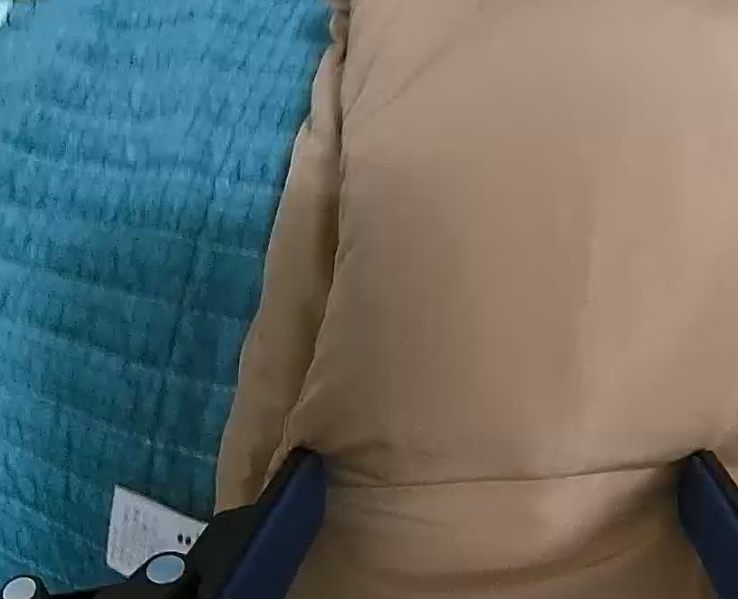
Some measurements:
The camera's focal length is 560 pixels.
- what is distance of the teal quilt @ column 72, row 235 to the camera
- 16.0 centimeters
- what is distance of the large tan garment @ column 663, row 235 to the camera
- 9.8 centimeters
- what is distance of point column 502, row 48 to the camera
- 10.9 centimeters
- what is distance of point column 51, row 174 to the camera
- 16.6 centimeters
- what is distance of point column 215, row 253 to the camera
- 15.2 centimeters
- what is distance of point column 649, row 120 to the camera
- 10.0 centimeters
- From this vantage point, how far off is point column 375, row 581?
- 10.7 centimeters
